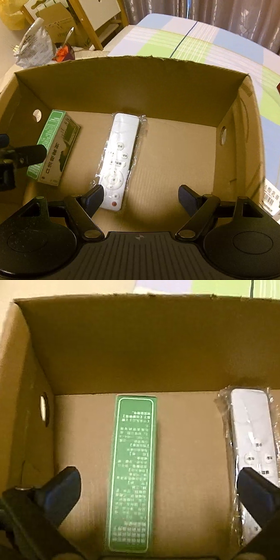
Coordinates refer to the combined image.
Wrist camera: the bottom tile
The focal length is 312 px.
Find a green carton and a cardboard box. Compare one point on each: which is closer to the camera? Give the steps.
Green carton: at (131, 473), depth ~ 20.4 cm
Cardboard box: at (208, 339), depth ~ 22.5 cm
Comparison: 20.4 < 22.5
Closer to the camera: green carton
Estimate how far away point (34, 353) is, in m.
0.209
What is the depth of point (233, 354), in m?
0.244
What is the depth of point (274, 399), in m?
0.300
